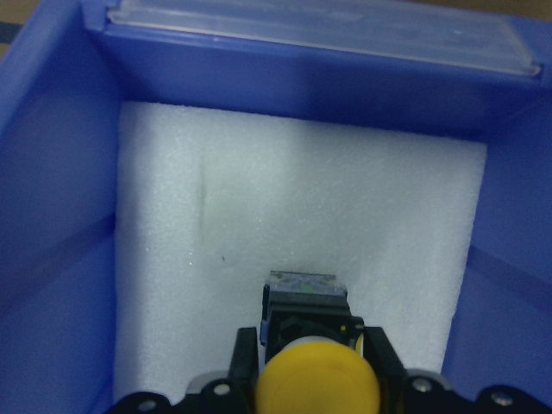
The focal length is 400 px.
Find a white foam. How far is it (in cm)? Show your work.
Pixel: (284, 206)
Edges: (117, 250), (465, 266)
Size in pixels = √((465 - 117)² + (266 - 250)²) = 348 px
Actual size ≈ 18.8 cm
Depth = focal length × actual size / size in pixels = 400 × 18.8 / 348 = 21.6 cm
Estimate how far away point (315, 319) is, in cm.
15.5
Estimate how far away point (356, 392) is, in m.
0.118
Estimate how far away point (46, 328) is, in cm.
15.4
